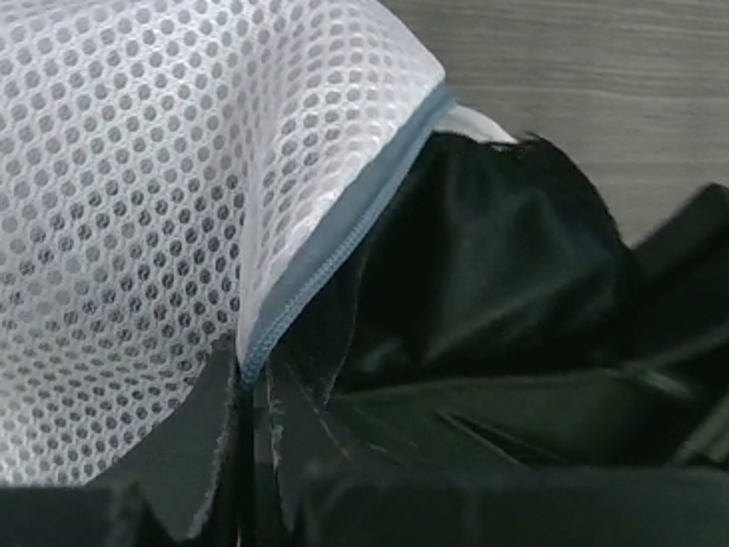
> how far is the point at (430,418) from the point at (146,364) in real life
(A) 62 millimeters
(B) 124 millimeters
(A)
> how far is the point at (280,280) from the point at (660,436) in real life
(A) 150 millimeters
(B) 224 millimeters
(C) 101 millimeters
(C)
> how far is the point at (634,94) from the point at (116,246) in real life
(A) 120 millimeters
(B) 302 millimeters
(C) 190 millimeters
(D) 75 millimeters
(B)
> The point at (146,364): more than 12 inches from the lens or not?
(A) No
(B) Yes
(A)
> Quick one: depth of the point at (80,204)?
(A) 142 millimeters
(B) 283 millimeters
(A)
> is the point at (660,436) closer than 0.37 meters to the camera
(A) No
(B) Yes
(B)
